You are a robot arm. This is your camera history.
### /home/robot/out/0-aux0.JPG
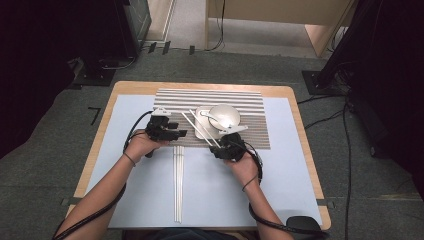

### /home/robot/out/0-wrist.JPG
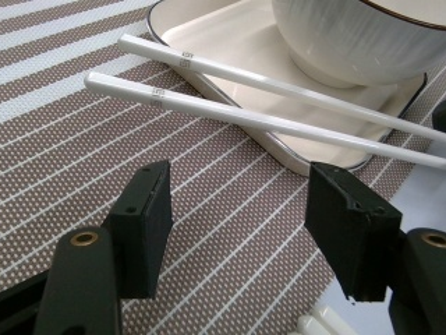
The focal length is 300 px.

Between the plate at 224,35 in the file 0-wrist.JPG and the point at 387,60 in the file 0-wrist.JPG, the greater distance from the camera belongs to the plate at 224,35 in the file 0-wrist.JPG.
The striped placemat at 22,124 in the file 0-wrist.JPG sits 0.137 m from the camera.
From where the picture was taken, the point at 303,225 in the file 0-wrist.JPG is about 0.145 m away.
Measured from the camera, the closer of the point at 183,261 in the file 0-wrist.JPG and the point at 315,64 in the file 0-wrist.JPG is the point at 183,261 in the file 0-wrist.JPG.
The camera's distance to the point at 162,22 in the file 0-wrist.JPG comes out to 0.187 m.
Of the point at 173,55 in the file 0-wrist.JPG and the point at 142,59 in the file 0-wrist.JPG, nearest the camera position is the point at 173,55 in the file 0-wrist.JPG.
